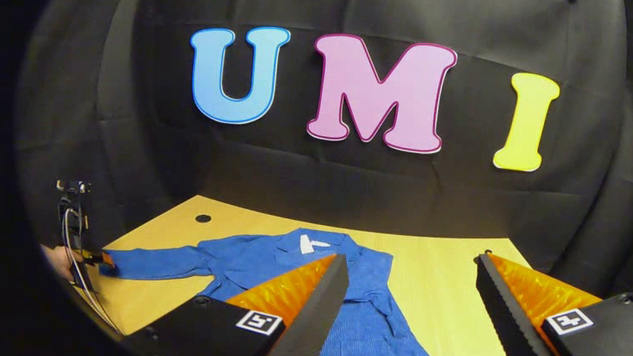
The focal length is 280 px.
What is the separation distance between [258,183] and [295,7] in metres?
0.62

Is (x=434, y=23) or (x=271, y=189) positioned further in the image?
(x=271, y=189)

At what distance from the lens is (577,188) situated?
0.57m

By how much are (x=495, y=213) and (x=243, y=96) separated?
884 millimetres

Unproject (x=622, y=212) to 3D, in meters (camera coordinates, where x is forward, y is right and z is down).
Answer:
(0.416, 0.918, 0.189)

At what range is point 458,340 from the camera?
382mm

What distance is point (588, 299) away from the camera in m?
0.05

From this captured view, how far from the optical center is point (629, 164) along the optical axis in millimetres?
404

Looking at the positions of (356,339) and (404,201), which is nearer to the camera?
(356,339)

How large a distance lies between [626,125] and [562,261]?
0.62 m

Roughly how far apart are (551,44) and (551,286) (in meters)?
0.83

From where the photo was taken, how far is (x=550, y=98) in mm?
506

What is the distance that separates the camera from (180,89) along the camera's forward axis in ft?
2.57

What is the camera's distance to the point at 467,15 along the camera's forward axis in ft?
1.64

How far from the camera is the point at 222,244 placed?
0.71m

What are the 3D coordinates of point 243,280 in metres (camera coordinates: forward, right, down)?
(0.554, -0.182, 0.261)

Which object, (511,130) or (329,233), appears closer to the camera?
(511,130)

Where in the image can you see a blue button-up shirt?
(358, 343)

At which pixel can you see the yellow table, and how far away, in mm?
(442, 301), 506 mm
